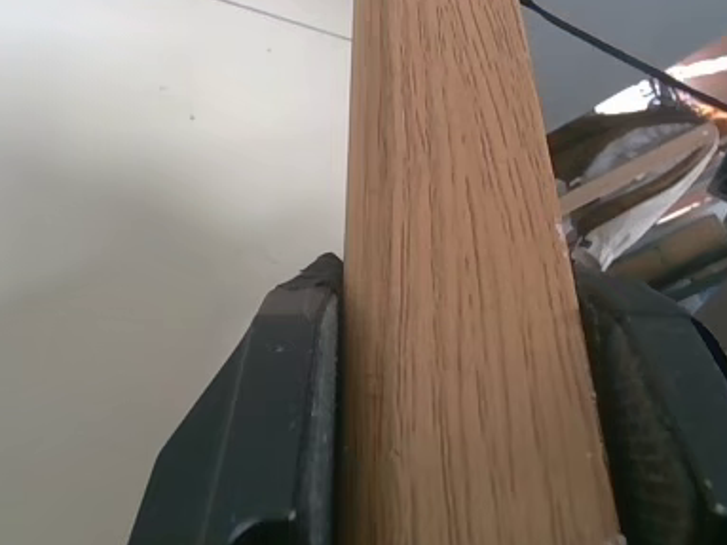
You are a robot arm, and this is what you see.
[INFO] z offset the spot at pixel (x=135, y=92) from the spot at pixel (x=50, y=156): 4.9cm
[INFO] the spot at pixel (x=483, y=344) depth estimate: 7.5cm
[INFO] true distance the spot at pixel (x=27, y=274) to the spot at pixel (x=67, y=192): 3.2cm
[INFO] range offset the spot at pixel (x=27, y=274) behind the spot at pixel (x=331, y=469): 10.7cm
